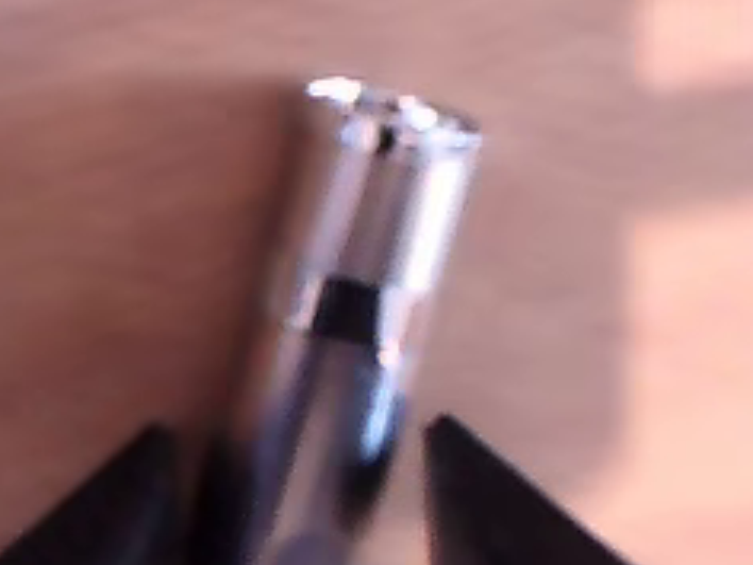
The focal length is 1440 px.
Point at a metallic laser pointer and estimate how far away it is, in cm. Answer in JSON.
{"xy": [387, 164], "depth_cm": 13.2}
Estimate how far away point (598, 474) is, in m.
0.159
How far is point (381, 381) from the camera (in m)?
0.137
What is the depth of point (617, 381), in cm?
15.6
